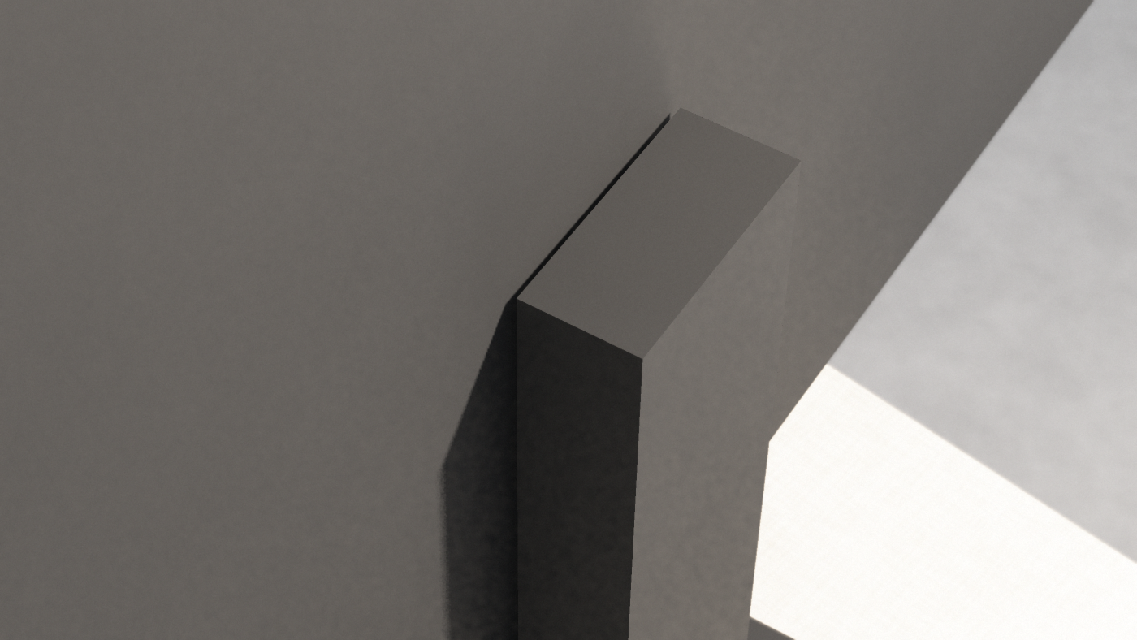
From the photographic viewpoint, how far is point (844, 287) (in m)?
0.63

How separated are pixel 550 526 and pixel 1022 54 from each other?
26.2cm

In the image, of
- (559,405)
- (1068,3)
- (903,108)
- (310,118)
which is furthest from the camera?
(1068,3)

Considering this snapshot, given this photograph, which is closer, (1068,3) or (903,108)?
(903,108)

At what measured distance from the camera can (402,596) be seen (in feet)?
1.50

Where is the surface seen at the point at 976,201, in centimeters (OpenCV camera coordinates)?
(33.4, -9.7, 212.3)

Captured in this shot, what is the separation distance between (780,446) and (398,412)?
1.209 feet

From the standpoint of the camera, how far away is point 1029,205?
2121 millimetres

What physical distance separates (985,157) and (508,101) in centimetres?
178.8

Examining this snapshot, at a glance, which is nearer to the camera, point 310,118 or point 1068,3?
point 310,118

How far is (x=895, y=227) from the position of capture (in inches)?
25.43

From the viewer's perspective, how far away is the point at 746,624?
570mm

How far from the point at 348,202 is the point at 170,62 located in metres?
0.06

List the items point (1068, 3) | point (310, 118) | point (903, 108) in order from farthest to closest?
point (1068, 3), point (903, 108), point (310, 118)

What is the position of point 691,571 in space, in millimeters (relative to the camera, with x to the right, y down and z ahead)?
(24, 50, 513)

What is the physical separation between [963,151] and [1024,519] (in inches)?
5.39

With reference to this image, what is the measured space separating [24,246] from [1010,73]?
0.42m

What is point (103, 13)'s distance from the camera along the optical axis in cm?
29.7

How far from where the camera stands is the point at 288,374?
37.8 cm

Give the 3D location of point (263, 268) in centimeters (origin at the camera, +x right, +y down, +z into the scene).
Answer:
(-4.2, -0.7, 35.8)

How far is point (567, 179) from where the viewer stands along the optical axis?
1.449 feet

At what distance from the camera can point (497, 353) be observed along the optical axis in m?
0.45

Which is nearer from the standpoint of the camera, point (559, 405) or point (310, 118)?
point (310, 118)
